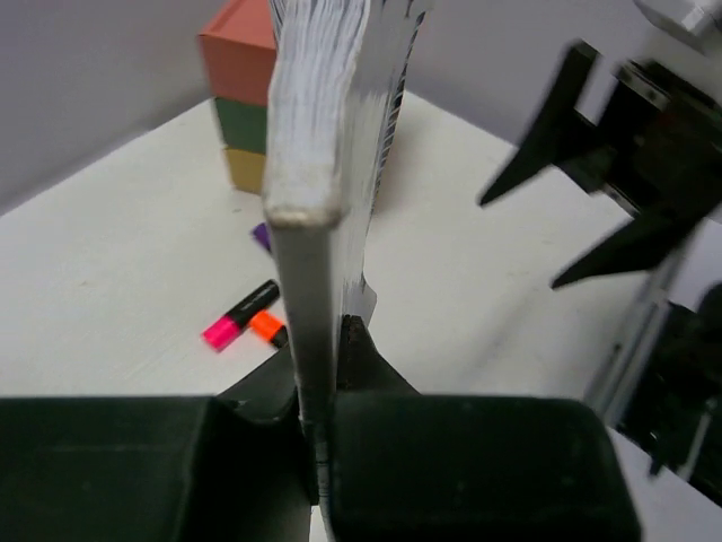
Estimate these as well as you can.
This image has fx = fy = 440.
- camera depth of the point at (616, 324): 54.2 cm
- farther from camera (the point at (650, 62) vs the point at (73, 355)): The point at (73, 355)
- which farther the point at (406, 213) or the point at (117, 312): The point at (406, 213)
